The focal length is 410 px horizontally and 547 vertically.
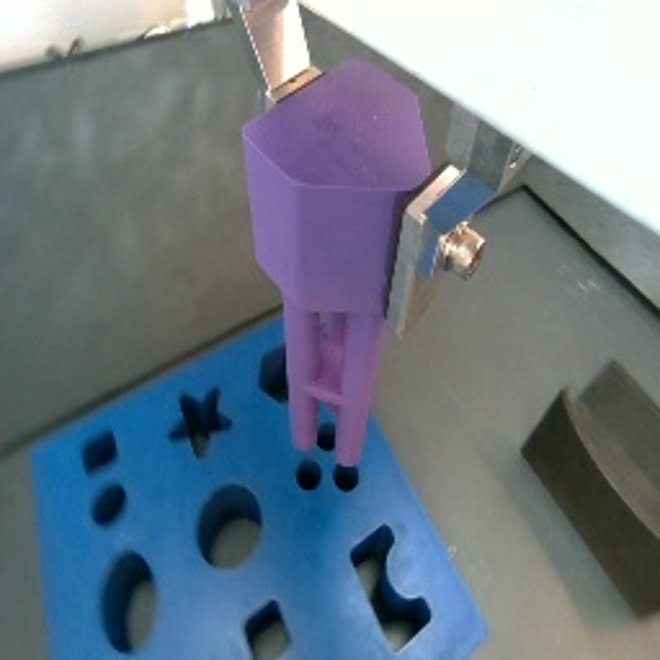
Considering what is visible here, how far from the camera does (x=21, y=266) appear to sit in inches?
12.95

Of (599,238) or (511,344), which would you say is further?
(599,238)

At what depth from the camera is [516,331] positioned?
42.3cm

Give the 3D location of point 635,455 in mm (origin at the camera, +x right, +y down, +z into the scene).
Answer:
(272, 80, 347)

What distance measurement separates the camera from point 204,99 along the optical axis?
37.2 centimetres

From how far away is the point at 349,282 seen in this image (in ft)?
0.49

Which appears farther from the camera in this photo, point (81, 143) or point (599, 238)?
point (599, 238)

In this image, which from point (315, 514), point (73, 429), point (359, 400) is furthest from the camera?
point (73, 429)

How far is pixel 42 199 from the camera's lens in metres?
0.33

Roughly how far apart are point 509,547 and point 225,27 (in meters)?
0.42

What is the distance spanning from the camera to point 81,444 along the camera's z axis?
29.2cm

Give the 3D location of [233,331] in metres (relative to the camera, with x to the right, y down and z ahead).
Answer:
(-0.088, -0.001, 0.401)

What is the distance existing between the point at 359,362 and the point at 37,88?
328mm

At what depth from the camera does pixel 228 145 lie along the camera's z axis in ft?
1.26

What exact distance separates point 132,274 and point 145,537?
18.1 cm

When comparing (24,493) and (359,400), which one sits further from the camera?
(24,493)

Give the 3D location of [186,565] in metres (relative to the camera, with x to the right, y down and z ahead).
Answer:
(-0.086, 0.111, 0.255)

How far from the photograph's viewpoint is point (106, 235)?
0.35m

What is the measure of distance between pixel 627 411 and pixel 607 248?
184 mm

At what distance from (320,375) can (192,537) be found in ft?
0.45

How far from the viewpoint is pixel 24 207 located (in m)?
0.33

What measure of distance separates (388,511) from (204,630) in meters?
0.13

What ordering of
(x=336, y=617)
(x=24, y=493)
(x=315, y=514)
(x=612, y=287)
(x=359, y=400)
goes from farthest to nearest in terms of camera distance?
(x=612, y=287), (x=24, y=493), (x=315, y=514), (x=336, y=617), (x=359, y=400)
